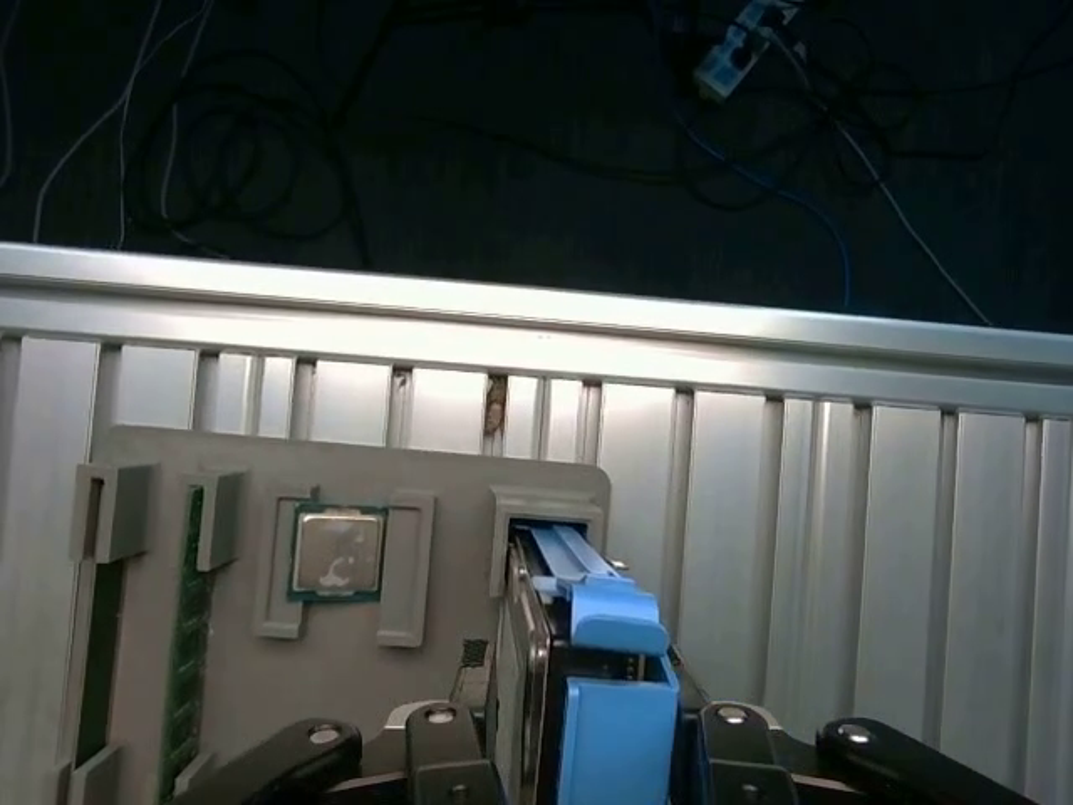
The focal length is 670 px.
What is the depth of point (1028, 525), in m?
0.293
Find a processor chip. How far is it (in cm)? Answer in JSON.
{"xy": [337, 540], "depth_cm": 25.9}
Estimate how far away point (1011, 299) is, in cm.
117.7
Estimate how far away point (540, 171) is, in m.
1.134
